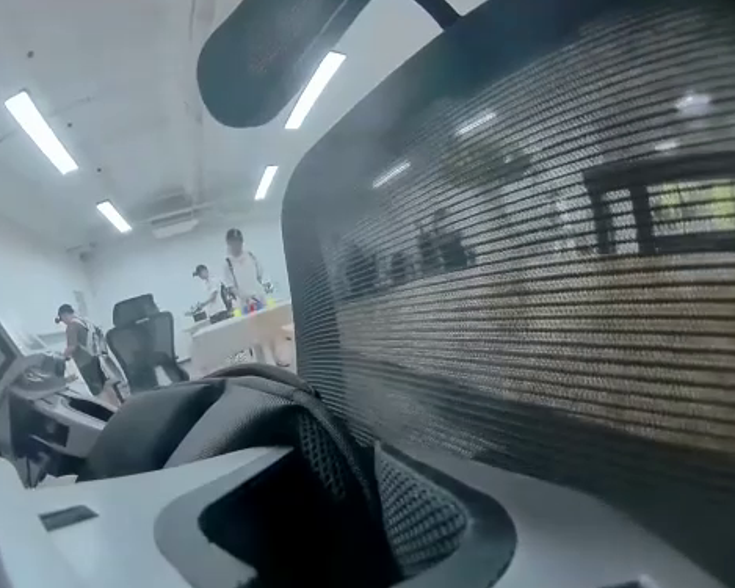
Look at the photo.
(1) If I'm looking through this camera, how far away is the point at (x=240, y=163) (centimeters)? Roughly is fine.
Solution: 399 centimeters
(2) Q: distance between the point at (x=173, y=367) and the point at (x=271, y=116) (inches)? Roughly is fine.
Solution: 76 inches
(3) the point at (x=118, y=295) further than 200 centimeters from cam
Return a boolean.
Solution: True
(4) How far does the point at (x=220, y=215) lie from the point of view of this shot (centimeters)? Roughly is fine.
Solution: 454 centimeters
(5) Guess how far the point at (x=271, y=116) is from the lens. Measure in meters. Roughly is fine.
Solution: 0.17 meters
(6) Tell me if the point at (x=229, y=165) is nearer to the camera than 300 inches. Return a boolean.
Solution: True
